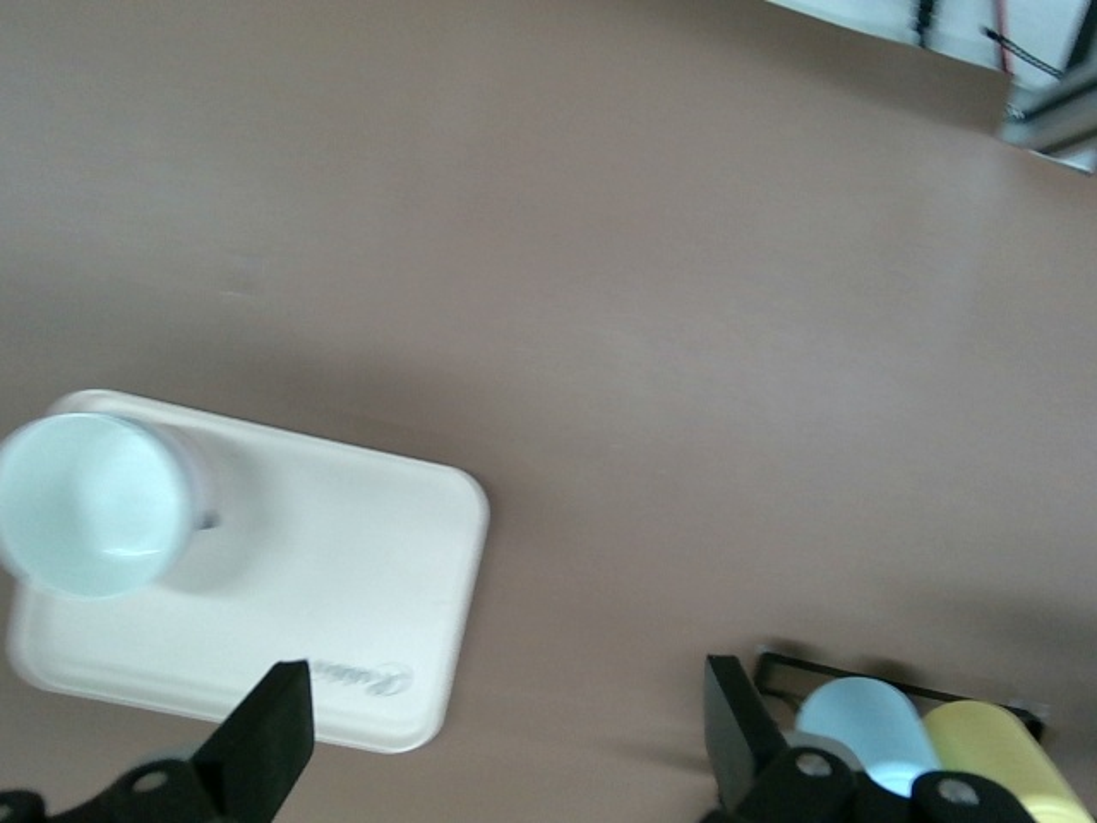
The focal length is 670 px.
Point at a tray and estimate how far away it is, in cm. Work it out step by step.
Location: (341, 600)
Edges: (219, 719), (277, 428)
Span in the image = sqrt((277 - 219)^2 + (719 - 428)^2) = 297 px
True span: about 22.4 cm
Depth = focal length * true span / span in the image = 670 * 22.4 / 297 = 50.5 cm
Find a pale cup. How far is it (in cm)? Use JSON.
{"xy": [93, 501], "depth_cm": 45.4}
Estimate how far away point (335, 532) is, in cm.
47.9
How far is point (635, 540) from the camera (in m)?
0.49
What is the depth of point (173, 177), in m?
0.45
